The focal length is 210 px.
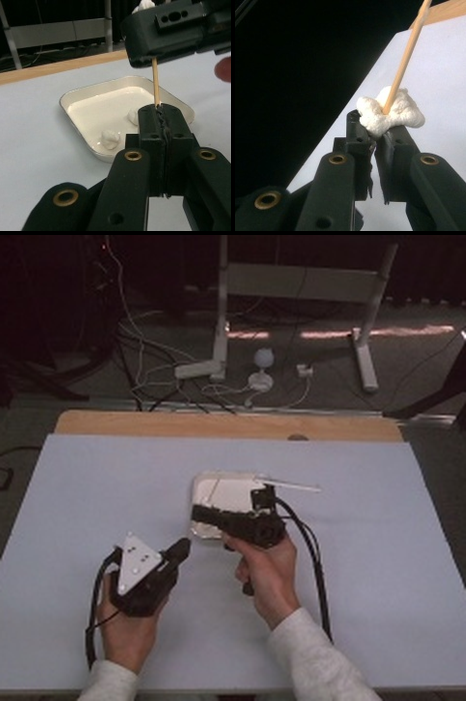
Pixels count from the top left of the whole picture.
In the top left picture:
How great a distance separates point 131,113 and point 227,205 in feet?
0.798

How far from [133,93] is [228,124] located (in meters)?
0.153

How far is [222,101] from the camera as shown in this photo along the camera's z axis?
328mm

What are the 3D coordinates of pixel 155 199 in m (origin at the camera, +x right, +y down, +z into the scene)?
(0.038, 0.081, 0.196)

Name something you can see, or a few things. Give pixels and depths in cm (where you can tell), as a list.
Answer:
- wooden skewer (155,82)
- white tray (78,98): 32.7 cm

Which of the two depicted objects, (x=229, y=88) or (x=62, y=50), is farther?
(x=62, y=50)

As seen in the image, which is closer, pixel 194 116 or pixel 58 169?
pixel 58 169

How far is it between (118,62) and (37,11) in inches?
57.89

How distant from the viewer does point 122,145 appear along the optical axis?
9.89 inches

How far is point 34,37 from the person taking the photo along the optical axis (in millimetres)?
1643

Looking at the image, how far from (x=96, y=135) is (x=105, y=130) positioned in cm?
2.2

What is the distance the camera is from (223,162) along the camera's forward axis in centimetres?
6.5

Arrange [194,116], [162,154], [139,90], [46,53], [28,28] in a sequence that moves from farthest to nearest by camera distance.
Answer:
1. [46,53]
2. [28,28]
3. [139,90]
4. [194,116]
5. [162,154]

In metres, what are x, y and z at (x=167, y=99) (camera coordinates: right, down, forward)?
(0.080, -0.024, 0.316)

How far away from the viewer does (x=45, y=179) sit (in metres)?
0.220

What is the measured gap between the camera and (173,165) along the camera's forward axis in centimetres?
7.6

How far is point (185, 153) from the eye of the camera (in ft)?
0.243

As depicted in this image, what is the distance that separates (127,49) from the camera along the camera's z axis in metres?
0.115
